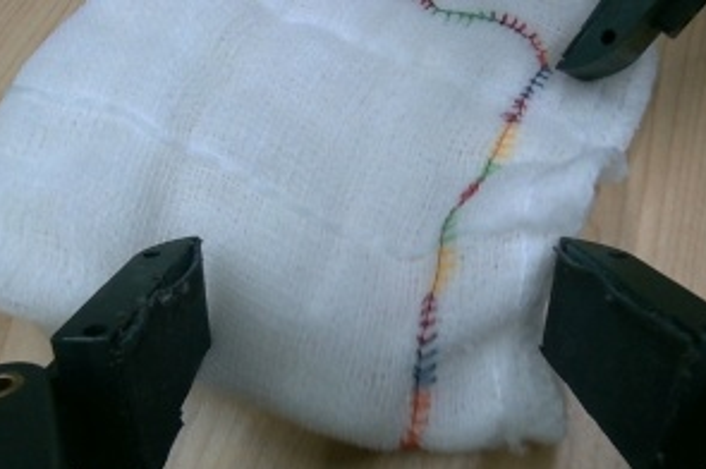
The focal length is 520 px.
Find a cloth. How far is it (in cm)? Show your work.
Location: (364, 137)
Edge pixels: (3, 102), (553, 241)
Size in the image = √((553 - 3)² + (241 - 102)²) = 567 px
Actual size ≈ 11.8 cm
Depth = focal length · actual size / size in the image = 520 · 11.8 / 567 = 10.8 cm
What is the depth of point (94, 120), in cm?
10.9
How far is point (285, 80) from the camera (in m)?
0.121
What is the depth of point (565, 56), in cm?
12.6
